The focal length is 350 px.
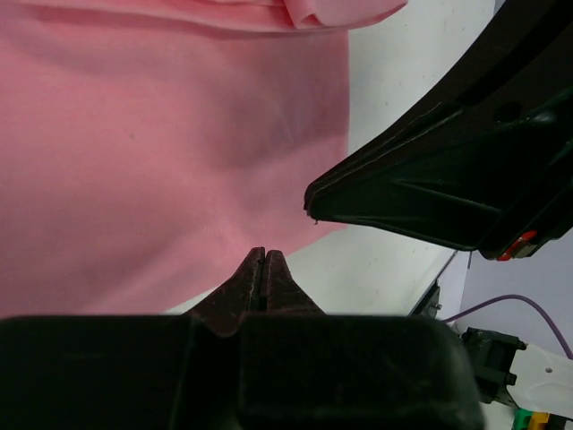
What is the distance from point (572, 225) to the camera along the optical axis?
0.14 meters

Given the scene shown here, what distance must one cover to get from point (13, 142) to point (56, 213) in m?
0.03

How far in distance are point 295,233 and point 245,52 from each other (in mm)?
121

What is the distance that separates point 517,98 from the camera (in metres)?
0.12

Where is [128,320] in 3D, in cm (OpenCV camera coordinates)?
(-1.5, 1.0, 3.5)

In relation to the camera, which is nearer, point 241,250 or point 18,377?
point 18,377

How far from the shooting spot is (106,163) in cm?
13.9

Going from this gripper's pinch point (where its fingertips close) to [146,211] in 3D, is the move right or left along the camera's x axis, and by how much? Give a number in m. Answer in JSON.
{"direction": "left", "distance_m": 0.054}

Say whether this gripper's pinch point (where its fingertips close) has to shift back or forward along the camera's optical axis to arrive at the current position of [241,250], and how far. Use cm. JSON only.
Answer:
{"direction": "forward", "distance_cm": 5.7}

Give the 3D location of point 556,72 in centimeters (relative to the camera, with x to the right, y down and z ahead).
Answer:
(8.8, -4.7, 11.1)

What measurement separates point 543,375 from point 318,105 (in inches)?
16.06

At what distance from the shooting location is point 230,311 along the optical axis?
83 mm

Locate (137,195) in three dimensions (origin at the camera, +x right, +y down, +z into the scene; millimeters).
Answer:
(-62, -10, 152)

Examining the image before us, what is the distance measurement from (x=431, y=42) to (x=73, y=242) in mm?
369

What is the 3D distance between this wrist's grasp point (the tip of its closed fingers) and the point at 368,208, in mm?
48

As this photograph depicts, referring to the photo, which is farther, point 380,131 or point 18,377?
point 380,131

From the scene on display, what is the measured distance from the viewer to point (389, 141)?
14.0cm

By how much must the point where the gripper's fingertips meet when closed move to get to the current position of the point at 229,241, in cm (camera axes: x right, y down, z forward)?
(-2.3, -0.4, 4.8)

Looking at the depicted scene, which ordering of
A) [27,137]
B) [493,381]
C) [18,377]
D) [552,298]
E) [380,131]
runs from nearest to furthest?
1. [18,377]
2. [27,137]
3. [380,131]
4. [493,381]
5. [552,298]

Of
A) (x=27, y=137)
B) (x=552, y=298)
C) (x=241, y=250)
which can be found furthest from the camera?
(x=552, y=298)

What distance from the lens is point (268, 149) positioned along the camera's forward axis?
0.677 feet

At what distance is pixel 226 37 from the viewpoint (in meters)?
0.17

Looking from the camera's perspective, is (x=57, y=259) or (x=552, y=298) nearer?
(x=57, y=259)

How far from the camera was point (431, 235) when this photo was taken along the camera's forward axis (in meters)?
0.16

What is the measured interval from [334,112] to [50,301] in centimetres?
20.2

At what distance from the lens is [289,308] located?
0.08 metres

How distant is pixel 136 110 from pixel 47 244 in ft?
0.20
